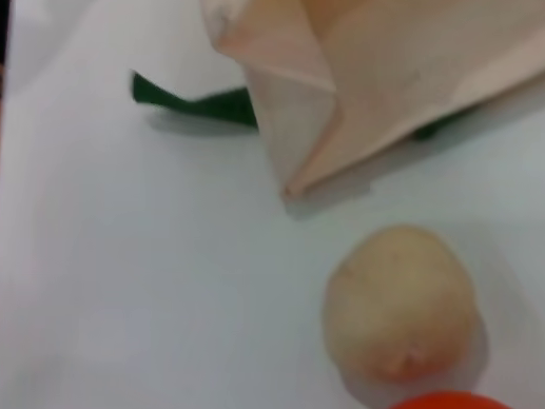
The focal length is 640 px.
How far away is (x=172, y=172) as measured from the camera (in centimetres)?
36.7

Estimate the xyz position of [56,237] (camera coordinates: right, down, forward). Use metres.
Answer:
(-0.124, 0.019, 0.372)

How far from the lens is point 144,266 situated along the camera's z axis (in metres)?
0.34

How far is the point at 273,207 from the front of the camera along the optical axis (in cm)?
33.1

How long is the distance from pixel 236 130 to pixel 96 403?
0.536 ft

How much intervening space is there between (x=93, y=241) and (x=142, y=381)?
9.1cm

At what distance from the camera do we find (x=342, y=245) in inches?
12.08

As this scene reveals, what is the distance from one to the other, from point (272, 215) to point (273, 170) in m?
0.02

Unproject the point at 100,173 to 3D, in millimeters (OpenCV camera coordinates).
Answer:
(-102, -18, 385)

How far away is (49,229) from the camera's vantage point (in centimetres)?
37.7

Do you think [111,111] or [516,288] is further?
[111,111]

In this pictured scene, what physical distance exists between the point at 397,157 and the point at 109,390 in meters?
0.18

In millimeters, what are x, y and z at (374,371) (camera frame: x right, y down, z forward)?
(37, 61, 231)

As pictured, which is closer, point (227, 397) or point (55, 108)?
point (227, 397)

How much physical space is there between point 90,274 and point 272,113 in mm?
132

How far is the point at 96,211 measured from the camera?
14.62 inches

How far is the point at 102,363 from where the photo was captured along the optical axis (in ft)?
1.06

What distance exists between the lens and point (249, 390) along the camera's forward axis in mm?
288

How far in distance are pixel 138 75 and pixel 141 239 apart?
103 millimetres

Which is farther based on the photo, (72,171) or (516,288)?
(72,171)

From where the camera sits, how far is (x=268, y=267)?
0.32 metres
